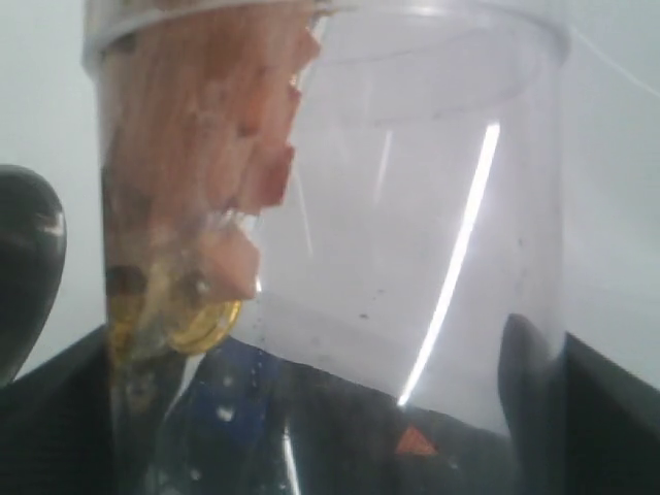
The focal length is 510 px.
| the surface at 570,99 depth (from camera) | 42 cm |
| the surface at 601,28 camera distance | 40 cm |
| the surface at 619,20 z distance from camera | 39 cm |
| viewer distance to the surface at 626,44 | 40 cm |
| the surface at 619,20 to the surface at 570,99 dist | 7 cm |
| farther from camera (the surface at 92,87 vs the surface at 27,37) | the surface at 92,87 |
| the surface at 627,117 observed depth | 41 cm |
